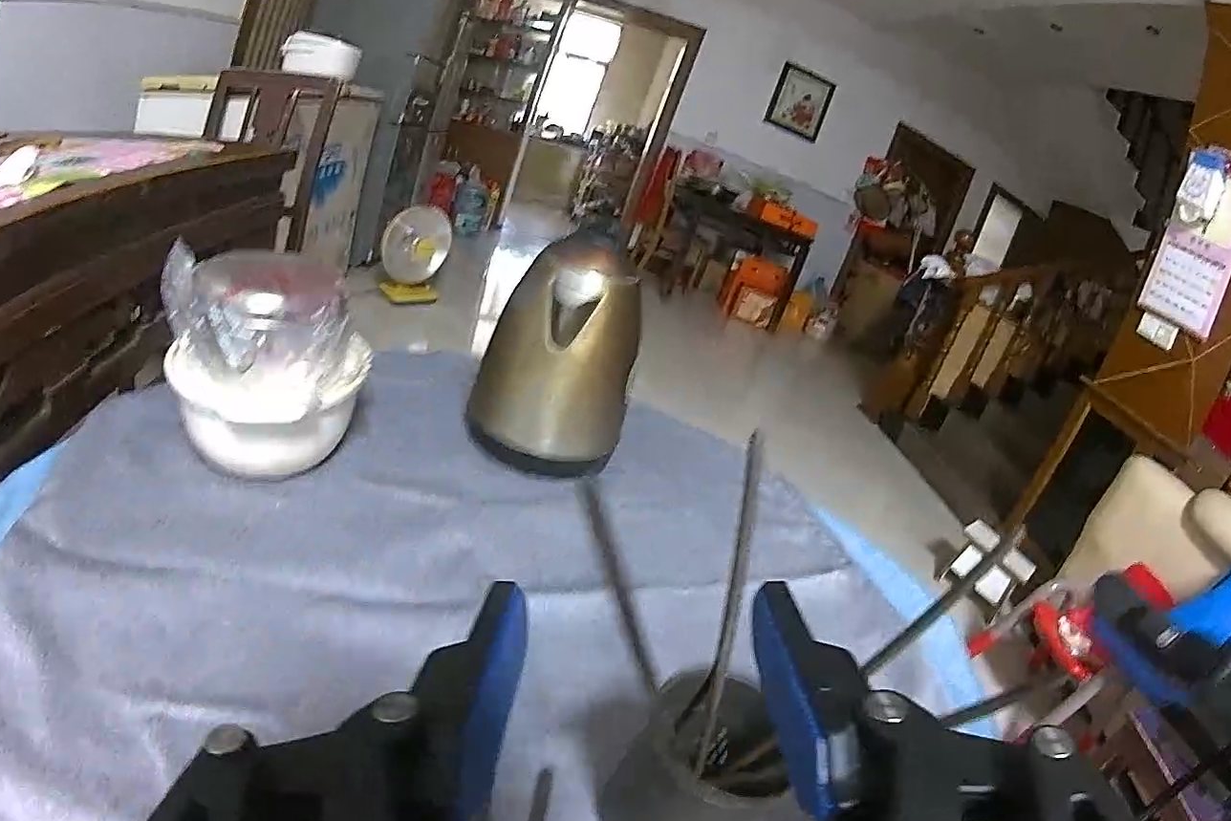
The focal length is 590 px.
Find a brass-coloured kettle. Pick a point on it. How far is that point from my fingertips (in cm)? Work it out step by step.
Where the fingertips would meet: pixel (632, 598), depth ≈ 13.1 cm
Brass-coloured kettle: pixel (552, 378), depth ≈ 51.5 cm
Forward = object depth − fingertip depth = 51.5 − 13.1 = 38.4 cm
Right of the fingertips ≈ -7.1 cm
Down from the fingertips ≈ -9.4 cm
Distance = √(forward² + right² + down²) = √(38.4² + (-7.1)² + (-9.4)²) = 40.2 cm
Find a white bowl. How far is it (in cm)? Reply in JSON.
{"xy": [255, 451], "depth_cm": 38.3}
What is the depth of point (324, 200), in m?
1.815
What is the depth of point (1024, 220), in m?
4.619
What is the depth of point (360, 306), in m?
2.244
